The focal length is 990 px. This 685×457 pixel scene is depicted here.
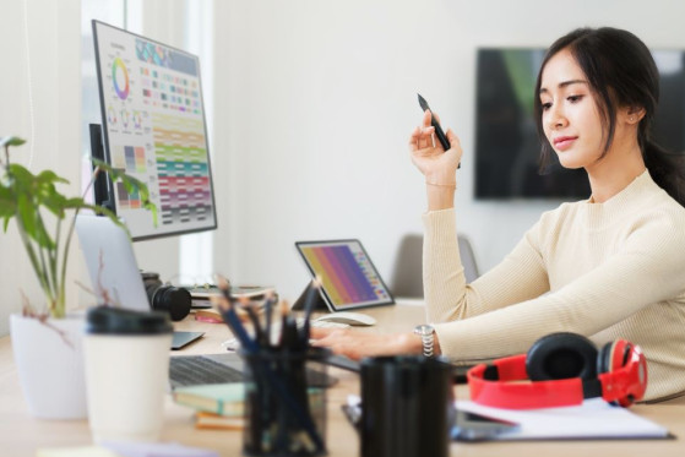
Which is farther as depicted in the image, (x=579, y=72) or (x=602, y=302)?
(x=579, y=72)

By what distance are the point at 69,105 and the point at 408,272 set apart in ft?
7.42

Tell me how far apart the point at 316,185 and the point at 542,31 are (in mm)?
1245

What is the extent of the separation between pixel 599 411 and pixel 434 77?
352 cm

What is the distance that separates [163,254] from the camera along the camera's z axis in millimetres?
3343

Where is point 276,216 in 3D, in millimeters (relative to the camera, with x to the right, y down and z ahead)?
(-306, -57, 4577)

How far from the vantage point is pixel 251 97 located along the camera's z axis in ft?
14.9

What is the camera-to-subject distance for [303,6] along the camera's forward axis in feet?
14.8

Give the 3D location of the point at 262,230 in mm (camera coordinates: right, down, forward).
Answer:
(-368, 11, 4582)

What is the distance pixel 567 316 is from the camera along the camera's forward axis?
4.71ft

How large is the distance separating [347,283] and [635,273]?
3.09 feet

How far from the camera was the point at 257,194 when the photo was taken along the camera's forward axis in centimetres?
457

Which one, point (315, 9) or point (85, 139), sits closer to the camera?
point (85, 139)

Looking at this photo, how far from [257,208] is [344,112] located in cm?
60

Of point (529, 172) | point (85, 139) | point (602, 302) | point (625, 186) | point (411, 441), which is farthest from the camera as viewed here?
point (529, 172)

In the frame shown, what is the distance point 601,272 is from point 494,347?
0.20 m

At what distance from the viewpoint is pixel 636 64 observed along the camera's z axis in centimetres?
180

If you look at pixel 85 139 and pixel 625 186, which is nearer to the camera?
pixel 625 186

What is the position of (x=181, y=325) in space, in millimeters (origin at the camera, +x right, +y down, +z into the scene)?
(-304, 184, 1884)

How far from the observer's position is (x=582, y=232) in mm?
1798

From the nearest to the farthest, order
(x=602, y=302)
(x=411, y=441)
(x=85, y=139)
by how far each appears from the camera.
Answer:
(x=411, y=441) < (x=602, y=302) < (x=85, y=139)

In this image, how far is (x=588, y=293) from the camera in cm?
145

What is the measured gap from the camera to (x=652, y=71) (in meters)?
1.82
